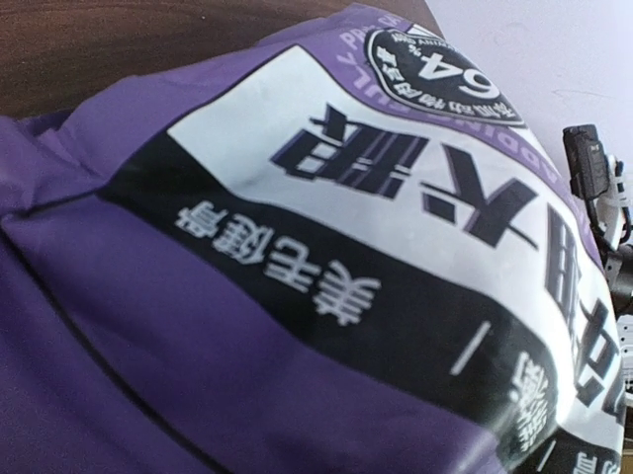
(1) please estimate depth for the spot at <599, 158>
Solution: 17.1 cm
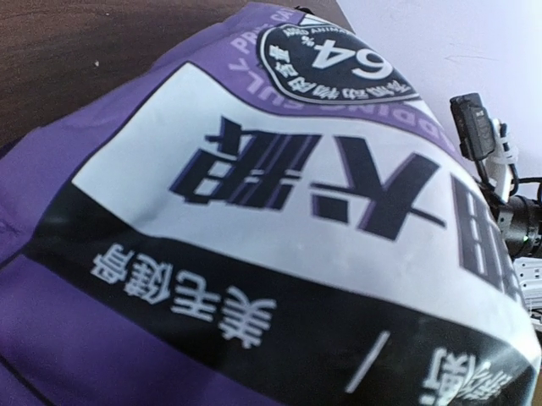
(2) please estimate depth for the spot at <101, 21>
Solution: 16.0 cm
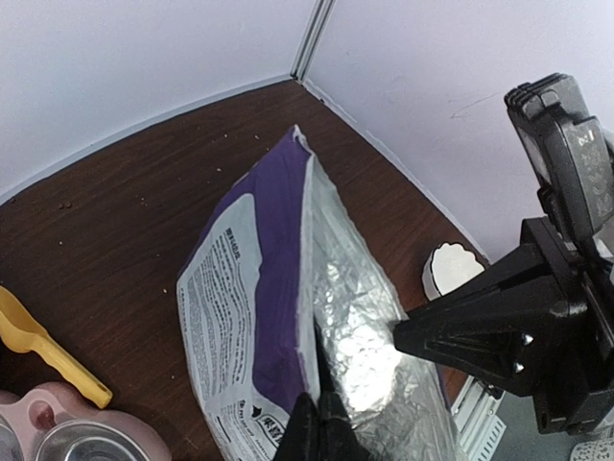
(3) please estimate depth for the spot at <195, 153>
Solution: 51.9 cm
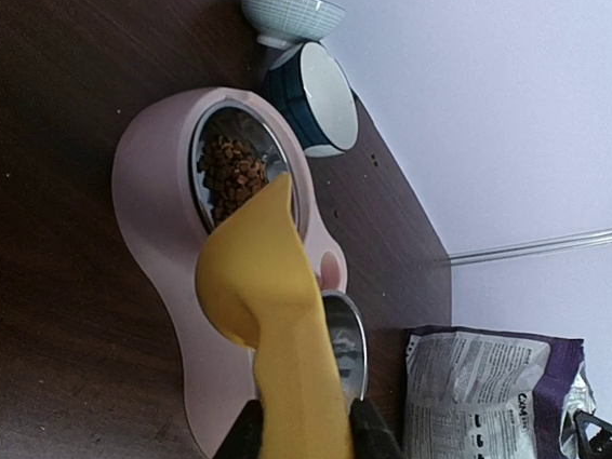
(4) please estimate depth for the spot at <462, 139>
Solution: 65.3 cm
